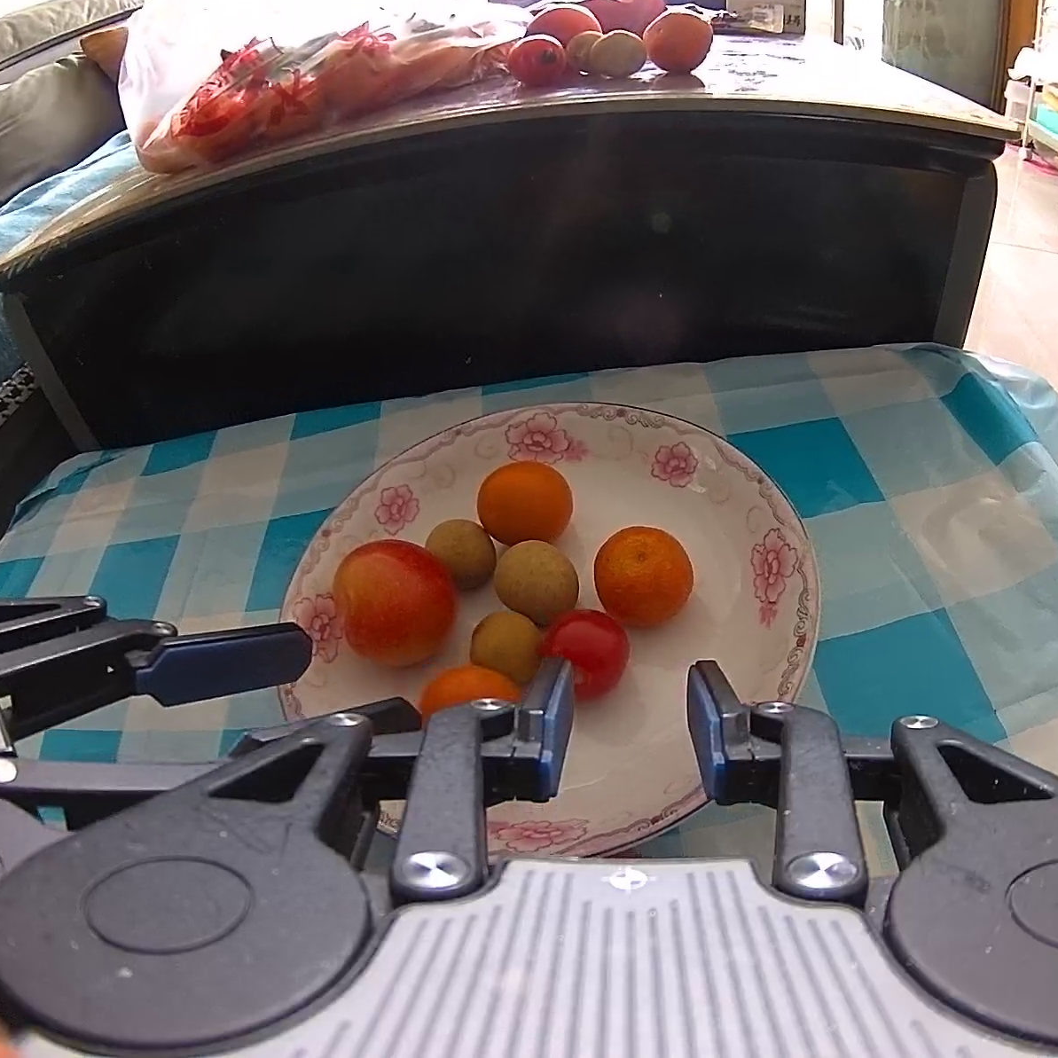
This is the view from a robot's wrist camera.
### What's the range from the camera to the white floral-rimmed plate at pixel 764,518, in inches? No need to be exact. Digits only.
8

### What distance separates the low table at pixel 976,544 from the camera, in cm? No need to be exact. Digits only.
22

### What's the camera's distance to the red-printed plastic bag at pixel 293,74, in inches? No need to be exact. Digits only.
9

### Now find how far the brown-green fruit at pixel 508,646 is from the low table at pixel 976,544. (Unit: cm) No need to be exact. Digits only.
17

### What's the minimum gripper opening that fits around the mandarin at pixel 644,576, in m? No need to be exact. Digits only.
0.03

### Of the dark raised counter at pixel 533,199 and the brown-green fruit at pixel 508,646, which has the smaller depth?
brown-green fruit

